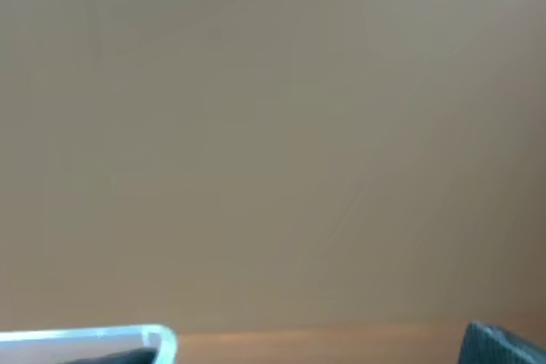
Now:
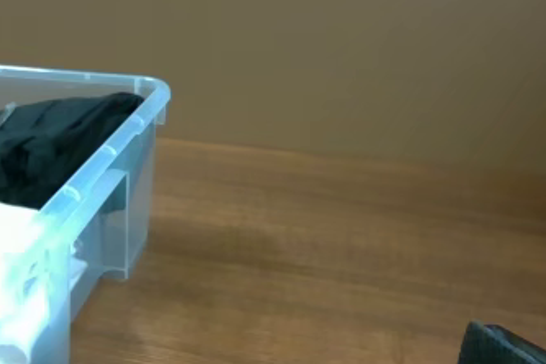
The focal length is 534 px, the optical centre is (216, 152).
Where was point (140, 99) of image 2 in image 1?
[150, 355]
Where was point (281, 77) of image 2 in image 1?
[275, 267]
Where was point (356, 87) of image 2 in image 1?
[345, 264]
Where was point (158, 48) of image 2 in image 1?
[159, 260]
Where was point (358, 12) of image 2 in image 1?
[330, 202]
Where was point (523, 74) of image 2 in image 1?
[492, 228]
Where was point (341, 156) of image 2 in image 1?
[347, 328]
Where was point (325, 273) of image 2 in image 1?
out of view
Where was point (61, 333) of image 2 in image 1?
out of view
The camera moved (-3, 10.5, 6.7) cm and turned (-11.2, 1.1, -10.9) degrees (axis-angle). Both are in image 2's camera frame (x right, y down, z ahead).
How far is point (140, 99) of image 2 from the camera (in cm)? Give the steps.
In image 1: (150, 355)
Lens distortion: small
With the camera's turn undone = (150, 355) rotated by (11.2, -1.1, 10.9) degrees = (117, 227)
Parallax in y = 227 - 99 = 128 px
Pixels from centre = 227 - 152 = 75 px
Depth = (focal length * move down - pixels from centre * move ahead) / parallax = (534 * 10.5 - 75 * 6.7) / 128 = (5607 - 502.5) / 128 = 5104.5 / 128 = 39.9 cm
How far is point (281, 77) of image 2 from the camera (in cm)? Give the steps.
In image 1: (275, 267)
Lens distortion: small
With the camera's turn undone = (275, 267) rotated by (11.2, -1.1, 10.9) degrees = (251, 169)
Parallax in y = 169 - 77 = 92 px
Pixels from centre = 169 - 152 = 17 px
Depth = (focal length * move down - pixels from centre * move ahead) / parallax = (534 * 10.5 - 17 * 6.7) / 92 = (5607 - 113.9) / 92 = 5493.1 / 92 = 59.7 cm
